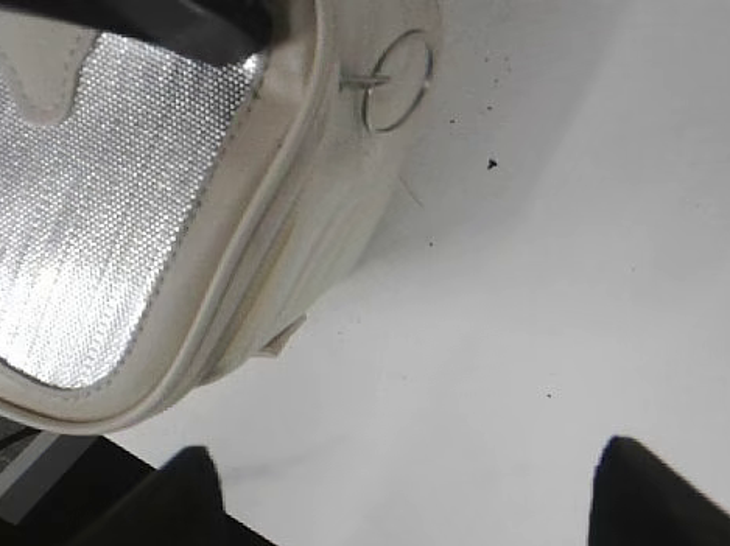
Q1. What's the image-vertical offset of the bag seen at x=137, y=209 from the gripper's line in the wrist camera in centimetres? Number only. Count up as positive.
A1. 3.0

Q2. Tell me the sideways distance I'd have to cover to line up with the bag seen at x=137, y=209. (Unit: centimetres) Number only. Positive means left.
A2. 5.9

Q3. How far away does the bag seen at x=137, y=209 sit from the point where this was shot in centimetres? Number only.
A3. 17.3

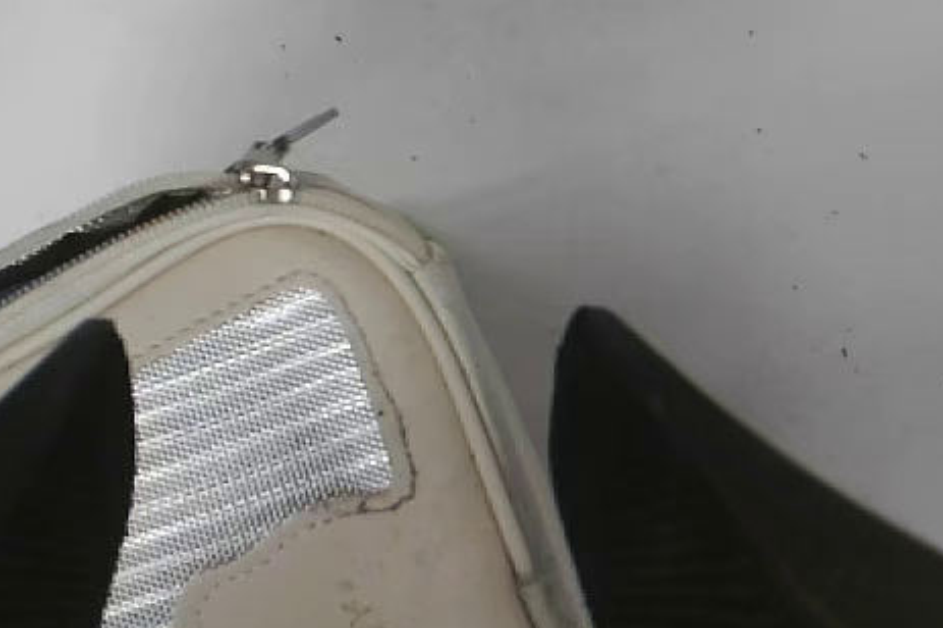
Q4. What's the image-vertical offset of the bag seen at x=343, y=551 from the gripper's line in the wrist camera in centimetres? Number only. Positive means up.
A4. -5.6

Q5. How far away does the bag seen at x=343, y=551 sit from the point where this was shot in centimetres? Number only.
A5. 17.4

